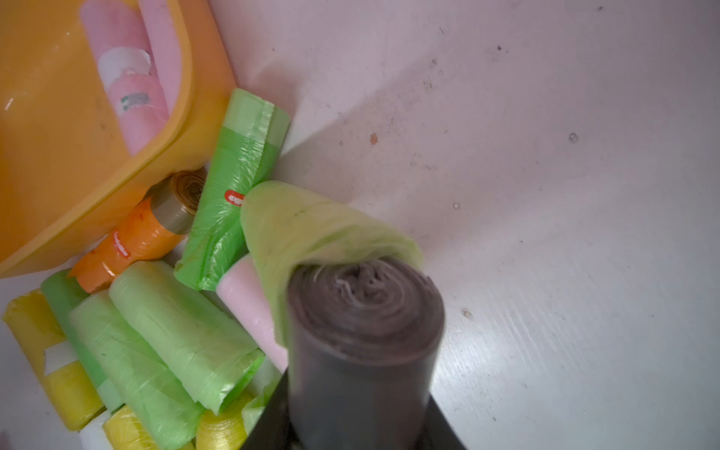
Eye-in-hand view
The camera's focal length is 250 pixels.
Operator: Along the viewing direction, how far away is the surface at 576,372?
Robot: roughly 16.1 centimetres
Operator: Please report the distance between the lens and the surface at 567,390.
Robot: roughly 16.3 centimetres
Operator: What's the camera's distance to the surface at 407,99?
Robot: roughly 19.0 centimetres
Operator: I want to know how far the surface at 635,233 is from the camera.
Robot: roughly 15.2 centimetres
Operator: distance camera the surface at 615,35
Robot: roughly 15.4 centimetres
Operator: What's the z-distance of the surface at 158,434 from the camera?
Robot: roughly 20.7 centimetres
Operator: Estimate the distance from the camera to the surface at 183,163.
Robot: roughly 21.3 centimetres
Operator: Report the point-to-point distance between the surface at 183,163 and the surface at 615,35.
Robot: roughly 31.3 centimetres
